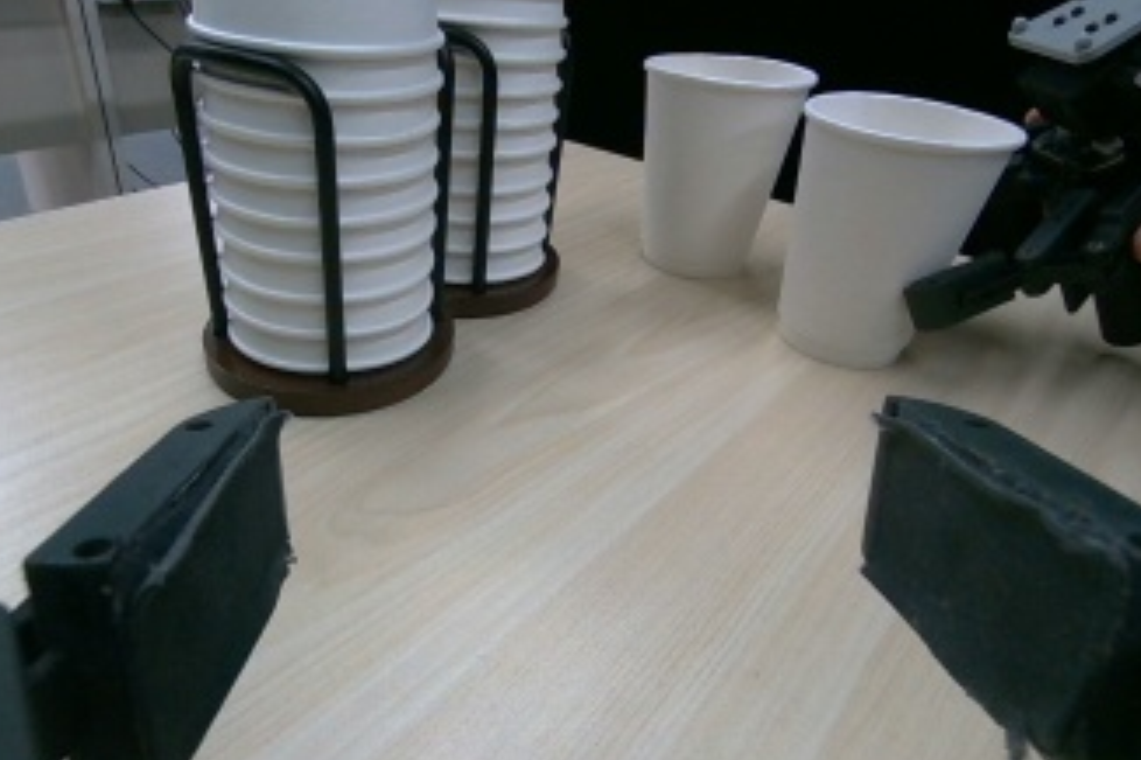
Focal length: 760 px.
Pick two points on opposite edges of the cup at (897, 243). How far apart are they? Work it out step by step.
Physical size ~ 12.8 cm
Endpoints: (880, 364), (918, 100)
Size in pixels = sqrt((918 - 880)**2 + (364 - 100)**2) = 267 px
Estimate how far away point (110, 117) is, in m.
1.476
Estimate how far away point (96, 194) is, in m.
1.620
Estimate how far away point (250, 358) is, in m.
0.300
